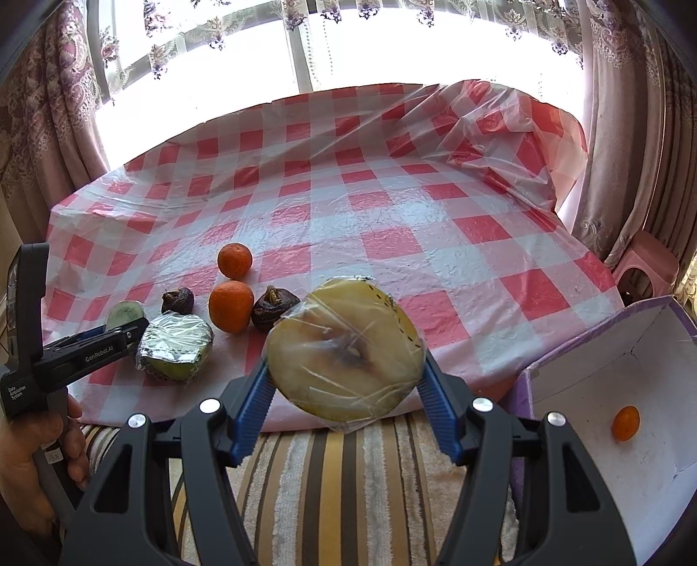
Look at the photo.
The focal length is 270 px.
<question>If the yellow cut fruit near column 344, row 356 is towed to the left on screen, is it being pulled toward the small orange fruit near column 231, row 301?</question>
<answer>yes</answer>
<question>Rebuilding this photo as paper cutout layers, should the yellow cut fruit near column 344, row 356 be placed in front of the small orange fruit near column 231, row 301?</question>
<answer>yes</answer>
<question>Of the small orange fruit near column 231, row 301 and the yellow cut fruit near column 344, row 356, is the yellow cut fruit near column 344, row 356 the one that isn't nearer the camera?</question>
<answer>no</answer>
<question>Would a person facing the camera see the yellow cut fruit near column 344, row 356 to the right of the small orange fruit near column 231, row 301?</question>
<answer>no</answer>
